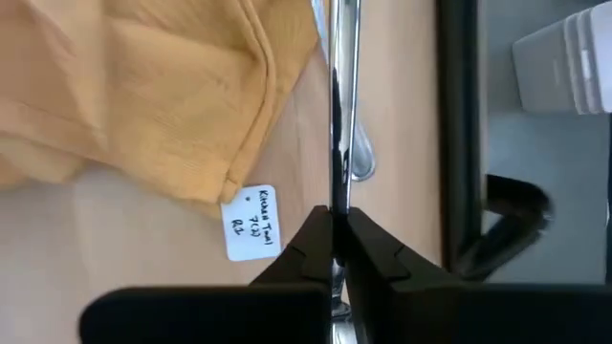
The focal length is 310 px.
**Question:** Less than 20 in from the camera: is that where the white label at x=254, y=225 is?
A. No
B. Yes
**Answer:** B.

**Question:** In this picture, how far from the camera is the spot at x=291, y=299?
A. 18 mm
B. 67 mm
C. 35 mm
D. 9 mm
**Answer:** C.

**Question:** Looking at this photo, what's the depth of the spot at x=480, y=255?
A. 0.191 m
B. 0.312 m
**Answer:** A.

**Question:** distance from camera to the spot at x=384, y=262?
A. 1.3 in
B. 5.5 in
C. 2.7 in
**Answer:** C.

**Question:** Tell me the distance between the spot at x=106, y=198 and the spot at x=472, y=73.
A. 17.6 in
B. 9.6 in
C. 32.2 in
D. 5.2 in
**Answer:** B.

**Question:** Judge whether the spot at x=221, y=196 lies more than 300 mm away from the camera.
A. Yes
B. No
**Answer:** B.

